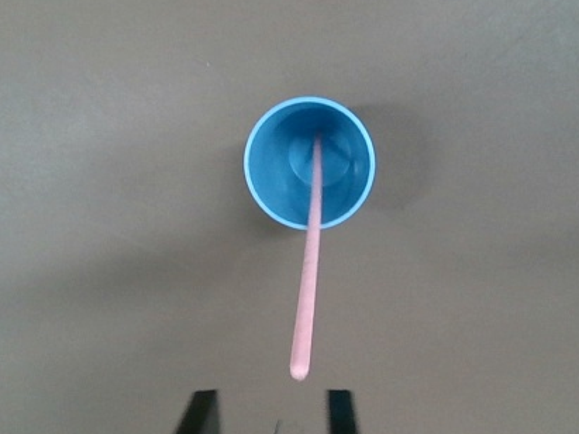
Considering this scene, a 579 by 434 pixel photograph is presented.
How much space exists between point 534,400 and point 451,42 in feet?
0.97

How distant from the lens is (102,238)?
45.9 cm

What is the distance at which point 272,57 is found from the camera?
1.371 ft

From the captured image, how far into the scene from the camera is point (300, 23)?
41.2 cm

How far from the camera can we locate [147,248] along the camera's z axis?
0.46m

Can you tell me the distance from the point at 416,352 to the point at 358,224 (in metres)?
0.12

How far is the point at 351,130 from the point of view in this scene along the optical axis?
1.135 ft

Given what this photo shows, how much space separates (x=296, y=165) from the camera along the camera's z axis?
0.42 metres

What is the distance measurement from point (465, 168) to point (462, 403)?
196mm

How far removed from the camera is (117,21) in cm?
42.8

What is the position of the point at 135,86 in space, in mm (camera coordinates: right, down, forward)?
(-121, -103, 434)

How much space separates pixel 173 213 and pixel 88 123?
100 millimetres

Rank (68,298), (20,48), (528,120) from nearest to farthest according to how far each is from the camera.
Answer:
(528,120) → (20,48) → (68,298)

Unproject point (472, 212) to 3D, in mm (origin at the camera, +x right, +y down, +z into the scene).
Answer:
(143, -4, 421)

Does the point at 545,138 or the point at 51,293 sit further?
the point at 51,293

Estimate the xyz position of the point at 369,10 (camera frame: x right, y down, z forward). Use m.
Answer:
(0.060, -0.154, 0.406)

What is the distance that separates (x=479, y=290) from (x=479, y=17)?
209 millimetres

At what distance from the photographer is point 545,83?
399mm

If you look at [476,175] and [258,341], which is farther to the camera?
[258,341]

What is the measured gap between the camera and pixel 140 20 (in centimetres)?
42.6

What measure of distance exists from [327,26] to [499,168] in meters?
0.17

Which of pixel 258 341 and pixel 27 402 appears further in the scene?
pixel 27 402

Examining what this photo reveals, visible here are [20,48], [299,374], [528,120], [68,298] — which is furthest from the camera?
[68,298]
